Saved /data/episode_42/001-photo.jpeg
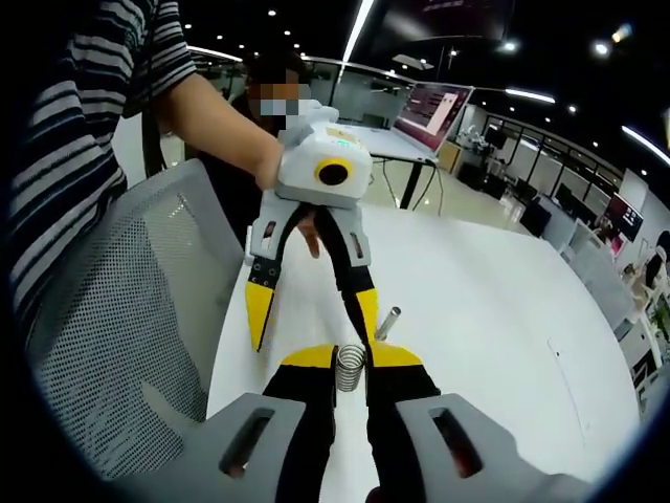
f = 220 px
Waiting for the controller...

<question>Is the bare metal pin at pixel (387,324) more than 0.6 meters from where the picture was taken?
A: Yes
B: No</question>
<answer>B</answer>
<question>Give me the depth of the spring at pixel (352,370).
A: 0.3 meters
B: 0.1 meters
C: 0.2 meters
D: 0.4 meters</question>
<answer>B</answer>
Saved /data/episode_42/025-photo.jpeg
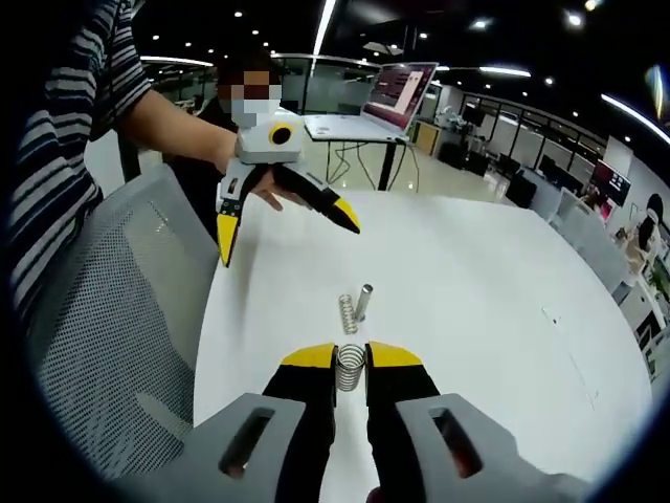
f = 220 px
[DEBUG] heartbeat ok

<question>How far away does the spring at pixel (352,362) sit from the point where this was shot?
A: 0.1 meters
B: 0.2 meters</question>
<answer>A</answer>
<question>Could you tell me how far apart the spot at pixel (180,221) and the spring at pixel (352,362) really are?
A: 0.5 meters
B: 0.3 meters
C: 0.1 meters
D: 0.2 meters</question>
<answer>B</answer>
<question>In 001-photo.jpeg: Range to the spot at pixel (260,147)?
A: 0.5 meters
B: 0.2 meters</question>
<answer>B</answer>
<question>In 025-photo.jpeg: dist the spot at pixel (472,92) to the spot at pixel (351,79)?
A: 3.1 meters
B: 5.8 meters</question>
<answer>A</answer>
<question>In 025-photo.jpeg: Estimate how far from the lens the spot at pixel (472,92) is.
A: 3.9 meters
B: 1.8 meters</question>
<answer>A</answer>
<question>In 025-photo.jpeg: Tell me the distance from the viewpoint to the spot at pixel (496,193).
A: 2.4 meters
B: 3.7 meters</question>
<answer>B</answer>
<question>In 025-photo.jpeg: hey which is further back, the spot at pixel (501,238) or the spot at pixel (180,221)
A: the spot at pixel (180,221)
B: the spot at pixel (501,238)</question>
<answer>B</answer>
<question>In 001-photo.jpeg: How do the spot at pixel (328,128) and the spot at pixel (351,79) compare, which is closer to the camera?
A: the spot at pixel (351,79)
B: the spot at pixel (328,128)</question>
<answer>B</answer>
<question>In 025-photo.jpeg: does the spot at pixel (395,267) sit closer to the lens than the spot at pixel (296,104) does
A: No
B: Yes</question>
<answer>B</answer>
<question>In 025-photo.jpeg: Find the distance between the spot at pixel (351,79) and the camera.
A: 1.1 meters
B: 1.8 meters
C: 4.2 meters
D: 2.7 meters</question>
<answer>C</answer>
